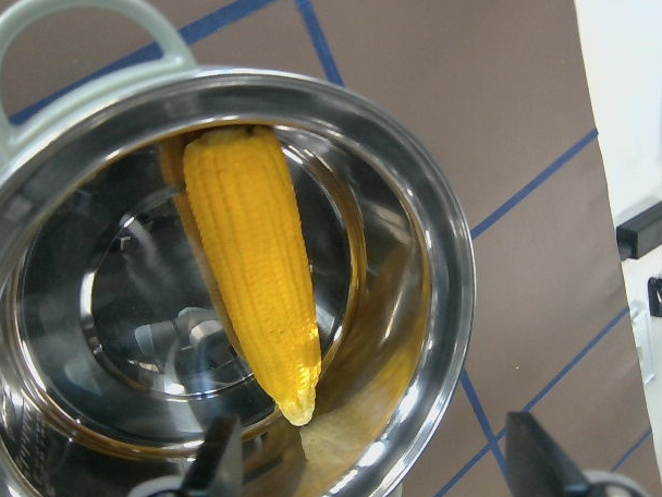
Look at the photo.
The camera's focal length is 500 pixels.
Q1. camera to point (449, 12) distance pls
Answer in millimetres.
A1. roughly 355 mm

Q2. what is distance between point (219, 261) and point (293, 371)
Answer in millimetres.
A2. roughly 75 mm

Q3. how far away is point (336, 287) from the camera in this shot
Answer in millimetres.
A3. roughly 322 mm

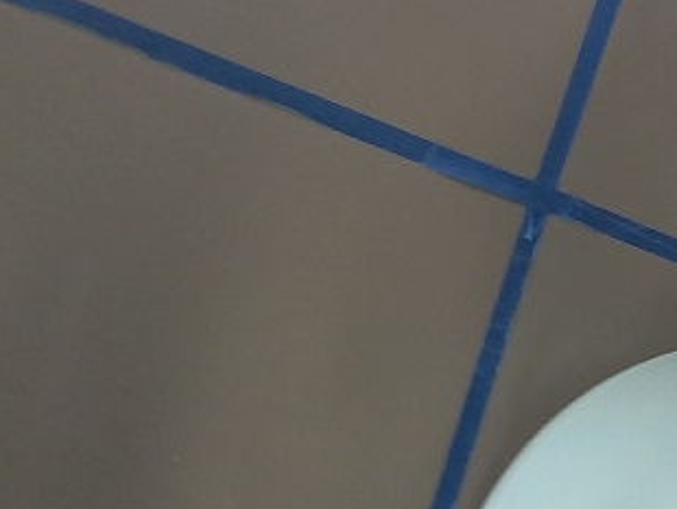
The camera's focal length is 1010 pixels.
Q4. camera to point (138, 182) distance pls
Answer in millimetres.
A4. roughly 362 mm

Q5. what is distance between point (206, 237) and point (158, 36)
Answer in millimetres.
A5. roughly 71 mm

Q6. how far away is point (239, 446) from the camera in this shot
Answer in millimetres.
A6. roughly 371 mm

